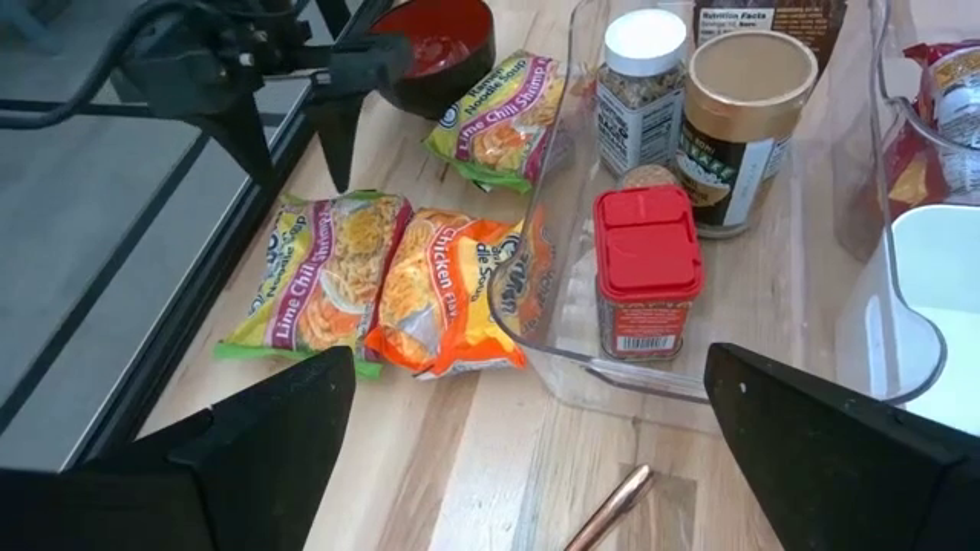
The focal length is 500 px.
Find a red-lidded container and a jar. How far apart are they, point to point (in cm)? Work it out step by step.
Red-lidded container: pixel (648, 251), depth ≈ 23.7 cm
Jar: pixel (640, 71), depth ≈ 27.8 cm
Offset across the image ≈ 10.5 cm
Depth offset = 27.8 − 23.7 = 4.1 cm
Total distance = √(offset across the image² + depth offset²) = √(10.5² + 4.1²) = 11.3 cm
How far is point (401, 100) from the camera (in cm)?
39.9
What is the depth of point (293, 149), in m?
0.451
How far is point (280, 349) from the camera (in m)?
0.327
